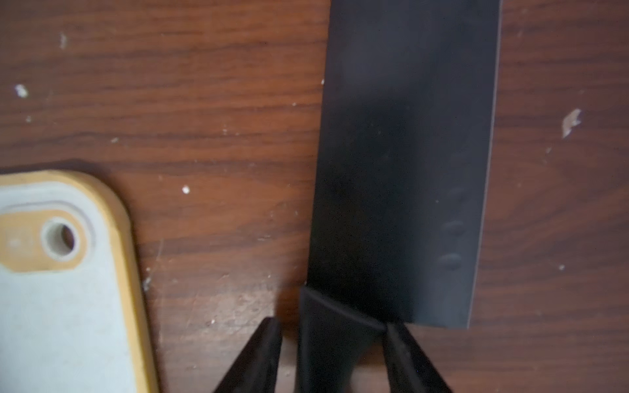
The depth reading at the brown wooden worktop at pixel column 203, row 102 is 0.093 metres.
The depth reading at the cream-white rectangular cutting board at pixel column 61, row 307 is 0.098 metres.
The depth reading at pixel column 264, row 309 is 0.097 metres.
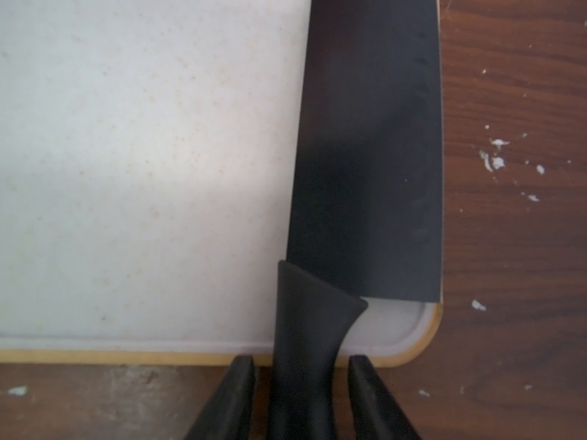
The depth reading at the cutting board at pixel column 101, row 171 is 0.101 metres.
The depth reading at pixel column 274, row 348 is 0.093 metres.
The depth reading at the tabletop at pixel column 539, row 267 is 0.125 metres.
